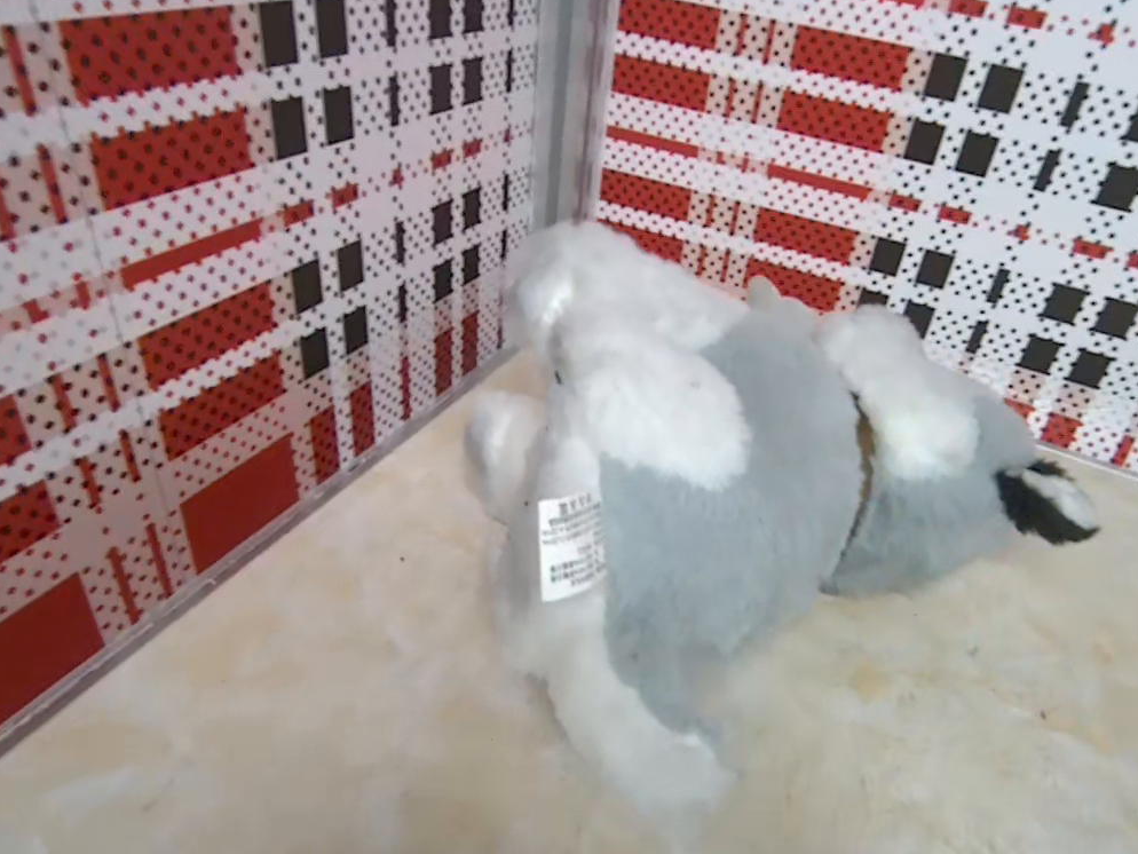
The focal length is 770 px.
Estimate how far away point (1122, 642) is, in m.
0.35
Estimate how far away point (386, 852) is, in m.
0.23
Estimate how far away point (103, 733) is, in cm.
25.1
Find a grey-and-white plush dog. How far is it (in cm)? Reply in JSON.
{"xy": [689, 498], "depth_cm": 22.5}
